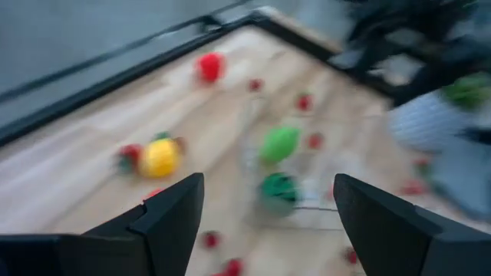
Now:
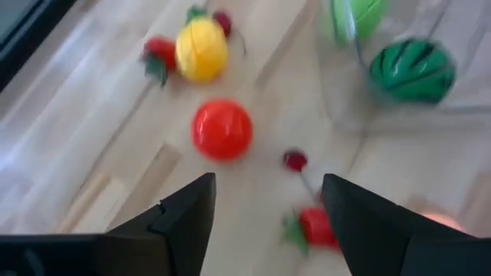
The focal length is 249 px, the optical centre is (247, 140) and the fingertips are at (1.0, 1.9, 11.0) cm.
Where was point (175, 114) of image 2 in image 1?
[127, 198]
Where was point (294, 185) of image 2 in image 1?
[208, 260]
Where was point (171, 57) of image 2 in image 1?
[137, 159]
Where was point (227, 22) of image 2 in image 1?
[182, 146]
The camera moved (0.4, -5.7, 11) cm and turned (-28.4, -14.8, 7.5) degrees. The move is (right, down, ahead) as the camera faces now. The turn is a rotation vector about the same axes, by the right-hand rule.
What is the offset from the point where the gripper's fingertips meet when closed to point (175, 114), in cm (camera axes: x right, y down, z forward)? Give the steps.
Match in image 1: (127, 198)
Lens distortion: small
Corrected for the turn = (127, 198) rotated by (28.4, 14.8, -7.5) degrees = (200, 82)
Shift in y = 82 - 114 = -32 px
Pixels from centre = 82 - 140 = -58 px
Depth = (focal length * move down - pixels from centre * move ahead) / shift = (249 * (-5.7) - (-58) * 11) / (-32) = (-1419.3 - (-638)) / (-32) = -781.3 / (-32) = 24.4 cm
Right of the camera = (x - centre x) * depth / focal length = (175 - 247) * 24.4 / 249 = -7.1 cm
Down from the camera = (y - centre y) * depth / focal length = (114 - 140) * 24.4 / 249 = -2.5 cm
Offset = (right, down, depth) - fingertips = (-7.1, -2.5, 24.4) - (1.0, 1.9, 11.0) = (-8.1, -4.4, 13.4) cm
Would closing now pinch that exact spot? no
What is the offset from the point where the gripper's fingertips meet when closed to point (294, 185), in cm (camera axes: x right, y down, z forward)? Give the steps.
Match in image 1: (208, 260)
Lens distortion: small
Corrected for the turn = (208, 260) rotated by (28.4, 14.8, -7.5) degrees = (281, 128)
Shift in y = 128 - 185 = -57 px
Pixels from centre = 128 - 140 = -12 px
Depth = (focal length * move down - pixels from centre * move ahead) / shift = (249 * (-5.7) - (-12) * 11) / (-57) = (-1419.3 - (-132)) / (-57) = -1287.3 / (-57) = 22.6 cm
Right of the camera = (x - centre x) * depth / focal length = (294 - 247) * 22.6 / 249 = 4.3 cm
Down from the camera = (y - centre y) * depth / focal length = (185 - 140) * 22.6 / 249 = 4.1 cm
Offset = (right, down, depth) - fingertips = (4.3, 4.1, 22.6) - (1.0, 1.9, 11.0) = (3.3, 2.2, 11.6) cm
Would closing now pinch that exact spot? no
